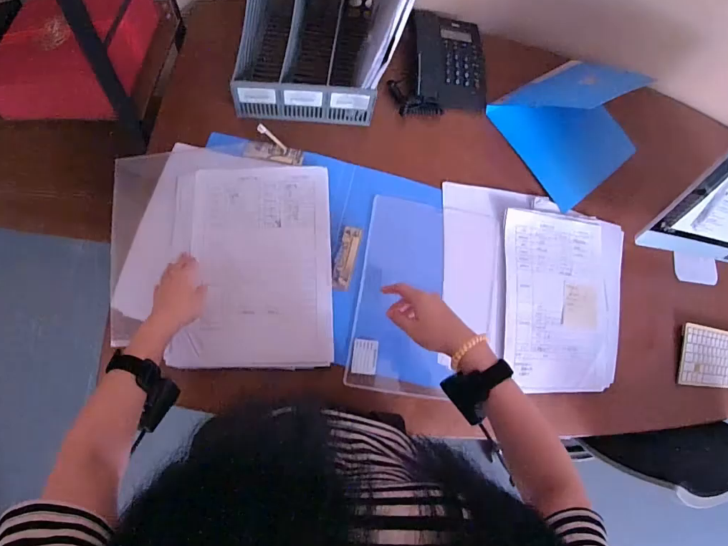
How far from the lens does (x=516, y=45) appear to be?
0.742 m

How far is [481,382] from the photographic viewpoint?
19.49 inches

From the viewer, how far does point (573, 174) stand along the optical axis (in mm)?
752

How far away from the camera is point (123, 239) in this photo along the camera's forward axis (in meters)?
0.603

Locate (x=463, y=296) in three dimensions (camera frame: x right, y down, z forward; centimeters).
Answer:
(15.5, 3.6, 66.9)

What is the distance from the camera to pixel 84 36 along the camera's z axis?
436 mm

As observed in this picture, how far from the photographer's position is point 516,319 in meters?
0.667

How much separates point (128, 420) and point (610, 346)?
732mm

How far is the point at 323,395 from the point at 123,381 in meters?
0.276

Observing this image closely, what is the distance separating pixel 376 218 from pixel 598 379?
466 mm

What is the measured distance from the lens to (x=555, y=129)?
2.467 feet

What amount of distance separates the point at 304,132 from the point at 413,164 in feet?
0.613

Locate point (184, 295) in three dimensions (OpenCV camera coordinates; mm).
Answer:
(-227, 30, 526)

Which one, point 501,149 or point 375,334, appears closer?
point 375,334

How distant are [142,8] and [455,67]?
22.26 inches

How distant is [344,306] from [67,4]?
567mm

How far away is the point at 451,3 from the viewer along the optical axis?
28.19 inches

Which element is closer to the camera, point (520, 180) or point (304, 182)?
point (304, 182)

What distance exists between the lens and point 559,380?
648 millimetres

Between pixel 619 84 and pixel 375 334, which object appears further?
pixel 619 84

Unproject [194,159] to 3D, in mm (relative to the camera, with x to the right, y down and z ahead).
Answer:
(-268, -183, 650)
